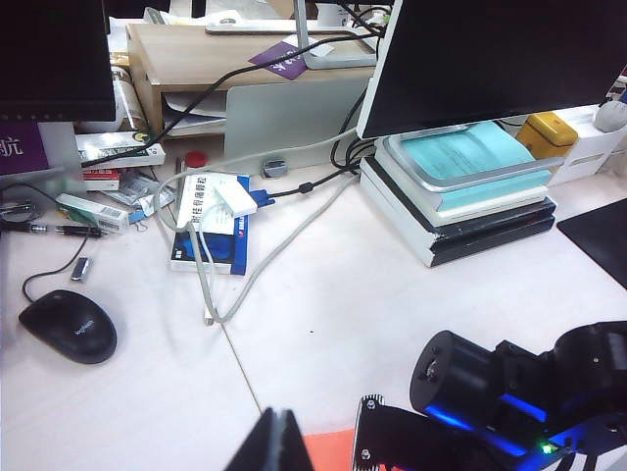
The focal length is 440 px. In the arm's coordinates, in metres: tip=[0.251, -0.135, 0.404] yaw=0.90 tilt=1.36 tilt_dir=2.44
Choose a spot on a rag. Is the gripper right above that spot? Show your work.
Rag: pixel (329, 449)
Spot straight below the gripper: below the picture
Error right in the picture ≈ 0.071 m
Error up in the picture ≈ 0.151 m
Picture right, in the arm's axes = (cos(yaw), sin(yaw)) = (cos(0.90), sin(0.90)) = (0.622, 0.783)
Picture up, in the arm's axes = (-sin(yaw), cos(yaw)) = (-0.783, 0.622)
Move = error right · picture right + error up · picture up = 0.071 · (0.622, 0.783) + 0.151 · (-0.783, 0.622) = (-0.074, 0.150) m
Target = tip + move = (0.251, -0.135) + (-0.074, 0.150) = (0.177, 0.015) m
Length of the move = √((-0.074)² + 0.150²) = 0.167 m
Lined up (within 0.02 m)? 0.167 ≥ 0.02, so no
